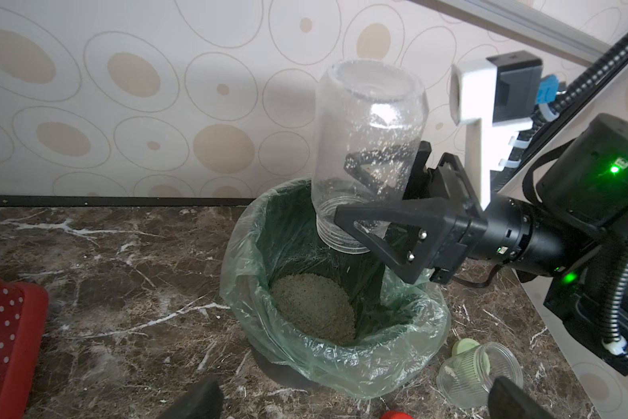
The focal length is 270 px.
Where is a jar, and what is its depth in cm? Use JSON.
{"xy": [368, 124], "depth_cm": 15.5}
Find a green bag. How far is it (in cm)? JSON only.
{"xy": [347, 374], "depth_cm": 22.8}
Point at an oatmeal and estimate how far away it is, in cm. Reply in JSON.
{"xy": [314, 305], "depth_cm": 45.4}
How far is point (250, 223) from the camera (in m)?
0.259
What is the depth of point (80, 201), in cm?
48.3
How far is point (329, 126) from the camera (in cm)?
16.3
